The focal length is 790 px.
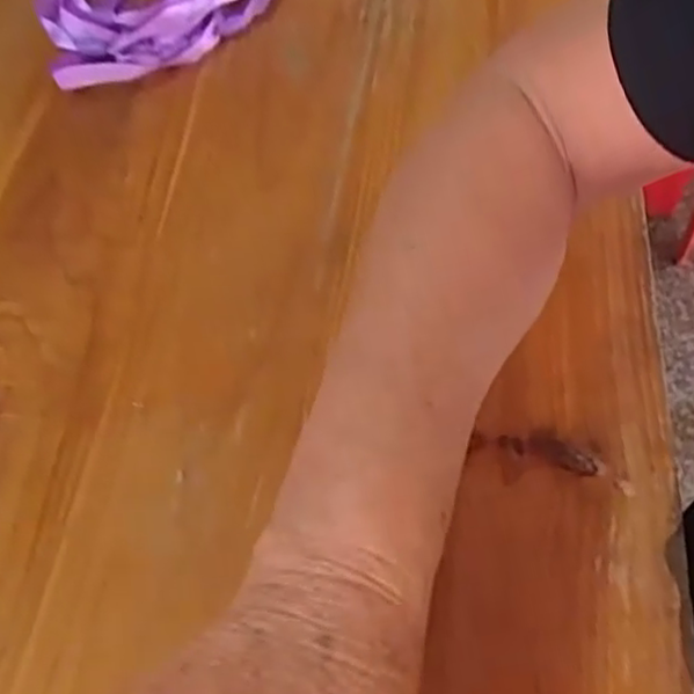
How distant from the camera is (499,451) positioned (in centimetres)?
29.5

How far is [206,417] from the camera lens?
12.56 inches

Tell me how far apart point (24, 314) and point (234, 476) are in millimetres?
121

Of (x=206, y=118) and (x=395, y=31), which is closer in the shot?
(x=206, y=118)

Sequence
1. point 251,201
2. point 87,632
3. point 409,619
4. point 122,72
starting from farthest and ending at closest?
1. point 122,72
2. point 251,201
3. point 87,632
4. point 409,619

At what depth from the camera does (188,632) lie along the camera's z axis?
0.863 feet

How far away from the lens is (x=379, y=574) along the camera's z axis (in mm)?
210

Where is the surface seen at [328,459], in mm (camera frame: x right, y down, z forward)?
(-5, 34, 236)

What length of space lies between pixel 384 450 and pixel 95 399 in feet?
0.47

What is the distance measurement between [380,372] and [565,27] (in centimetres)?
15.1

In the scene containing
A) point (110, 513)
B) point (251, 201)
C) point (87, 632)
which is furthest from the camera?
point (251, 201)

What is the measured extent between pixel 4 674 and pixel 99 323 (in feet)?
0.48

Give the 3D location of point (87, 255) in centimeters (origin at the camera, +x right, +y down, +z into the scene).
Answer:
(-11.3, -3.9, 37.1)

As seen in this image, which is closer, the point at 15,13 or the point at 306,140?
the point at 306,140

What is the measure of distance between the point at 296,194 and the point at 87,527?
18.6cm

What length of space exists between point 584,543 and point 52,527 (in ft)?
0.63

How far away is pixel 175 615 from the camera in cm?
26.6

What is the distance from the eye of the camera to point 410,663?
20.1cm

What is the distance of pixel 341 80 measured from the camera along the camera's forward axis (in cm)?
44.2

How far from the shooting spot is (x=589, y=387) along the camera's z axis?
0.32 m

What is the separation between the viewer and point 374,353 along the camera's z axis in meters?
0.25

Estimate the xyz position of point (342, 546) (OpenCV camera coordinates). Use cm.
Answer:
(-0.1, 5.5, 21.5)
